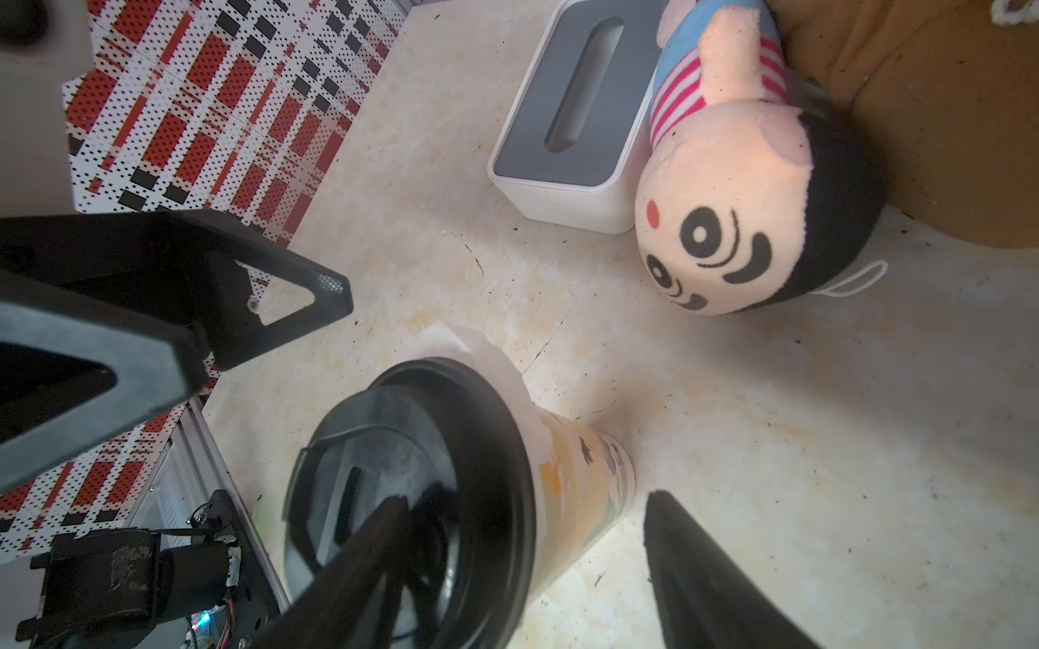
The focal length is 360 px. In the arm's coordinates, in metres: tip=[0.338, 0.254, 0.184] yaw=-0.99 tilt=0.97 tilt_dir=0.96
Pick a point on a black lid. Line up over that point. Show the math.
Black lid: at (423, 440)
Where the gripper would land: (528, 526)
Offset right in the picture ≈ -0.023 m
Offset up in the picture ≈ 0.019 m
Picture right, in the arm's axes = (cos(yaw), sin(yaw)) = (cos(-0.99), sin(-0.99)) = (0.549, -0.836)
Picture up, in the arm's axes = (-sin(yaw), cos(yaw)) = (0.836, 0.549)
Move = offset right × picture right + offset up × picture up = -0.023 × (0.549, -0.836) + 0.019 × (0.836, 0.549) = (0.003, 0.030) m
Goal = tip + move = (0.338, 0.254) + (0.003, 0.030) = (0.341, 0.284) m
Distance to move = √(0.003² + 0.030²) = 0.030 m
Lined up before the move (within 0.02 m)? 0.030 ≥ 0.02, so no
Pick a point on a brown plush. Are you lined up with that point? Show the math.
Brown plush: at (932, 77)
Where the gripper would land: (528, 526)
Offset right in the picture ≈ 0.155 m
Offset up in the picture ≈ 0.159 m
Picture right, in the arm's axes = (cos(yaw), sin(yaw)) = (cos(-0.99), sin(-0.99)) = (0.549, -0.836)
Picture up, in the arm's axes = (-sin(yaw), cos(yaw)) = (0.836, 0.549)
Move = offset right × picture right + offset up × picture up = 0.155 × (0.549, -0.836) + 0.159 × (0.836, 0.549) = (0.218, -0.042) m
Goal = tip + move = (0.338, 0.254) + (0.218, -0.042) = (0.556, 0.212) m
Distance to move = √(0.218² + (-0.042)²) = 0.222 m
Lined up (within 0.02 m)? 0.222 ≥ 0.02, so no
